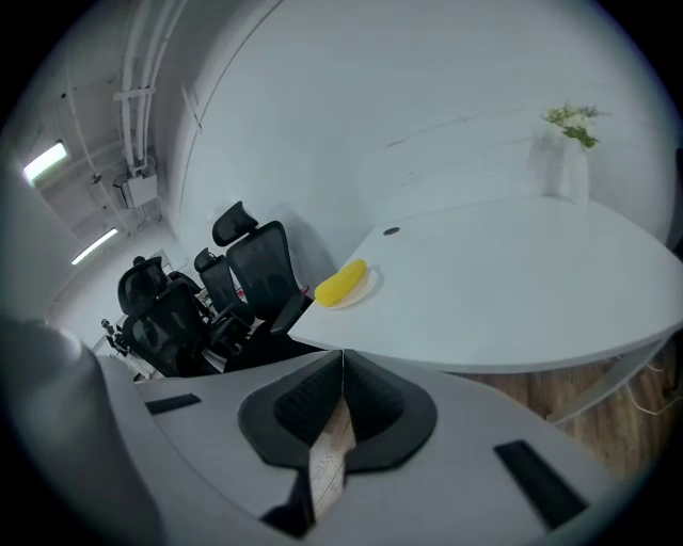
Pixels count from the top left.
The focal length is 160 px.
Q1. Guess how far the small pale round plate at pixel (370, 285) is from the lens. (in cm) Number only.
A1. 36.2

Q2. i need the depth for the spot at pixel (242, 319)
(in cm) Number only.
A2. 131.5

Q3. 58 centimetres: is the yellow corn cob at pixel (342, 285) farther than that from the camera? True or false?
A3. false

Q4. As seen in the photo, which lies farther from the camera: the spot at pixel (449, 270) or the spot at pixel (348, 139)?
A4. spot at pixel (348, 139)

Q5. From this vantage point, how far off is the spot at pixel (213, 326), in cm? Number only.
A5. 94.8

Q6. I'd like to know which is nearer the camera: the spot at pixel (271, 163) or the spot at pixel (226, 165).
A6. spot at pixel (271, 163)

Q7. In this picture, how far from the camera is the spot at pixel (286, 338), in cm? Number only.
A7. 87.7

